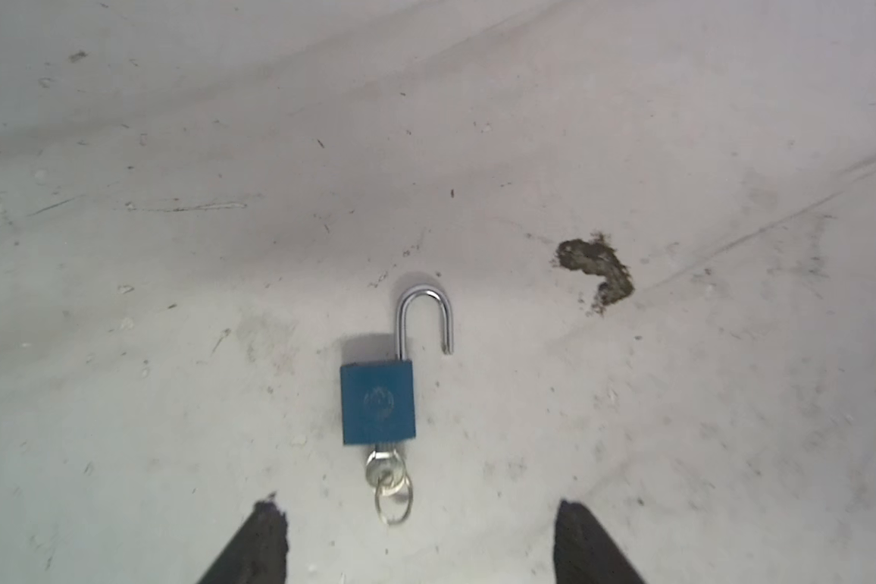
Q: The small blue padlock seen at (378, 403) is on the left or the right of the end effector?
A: Left.
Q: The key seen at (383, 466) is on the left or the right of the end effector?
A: Left.
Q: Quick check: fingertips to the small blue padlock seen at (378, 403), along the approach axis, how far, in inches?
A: 2.7 inches.
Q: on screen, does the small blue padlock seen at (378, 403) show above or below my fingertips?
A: Above.
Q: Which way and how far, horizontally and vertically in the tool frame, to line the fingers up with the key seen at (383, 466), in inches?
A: 0.5 inches to the left; 2.2 inches down.
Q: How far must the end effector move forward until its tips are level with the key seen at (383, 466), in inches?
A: 2.6 inches.
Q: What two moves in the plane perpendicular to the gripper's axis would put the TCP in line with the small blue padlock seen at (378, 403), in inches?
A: 0.5 inches to the left; 1.3 inches down.
